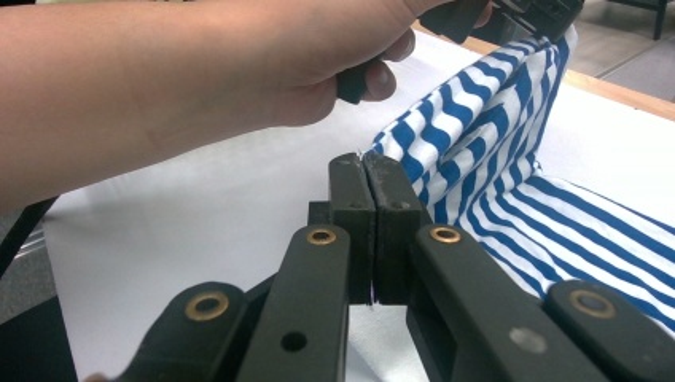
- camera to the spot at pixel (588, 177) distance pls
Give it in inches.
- ~10.7 inches
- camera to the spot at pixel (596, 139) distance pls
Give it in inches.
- ~12.3 inches
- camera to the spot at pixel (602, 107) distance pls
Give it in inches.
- ~14.0 inches
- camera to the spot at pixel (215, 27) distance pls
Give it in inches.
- ~5.1 inches
